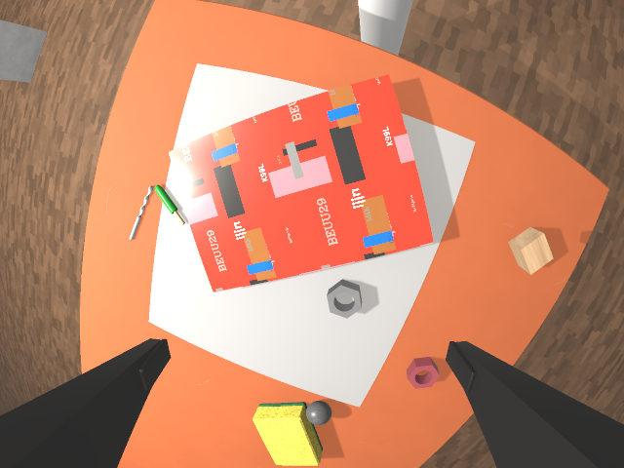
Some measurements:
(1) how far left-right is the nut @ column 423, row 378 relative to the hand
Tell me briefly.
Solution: Just about 13.1 cm right.
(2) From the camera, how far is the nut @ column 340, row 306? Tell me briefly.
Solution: About 31.7 cm from the camera.
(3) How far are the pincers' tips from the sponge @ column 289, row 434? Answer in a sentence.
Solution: That's about 32.1 cm.
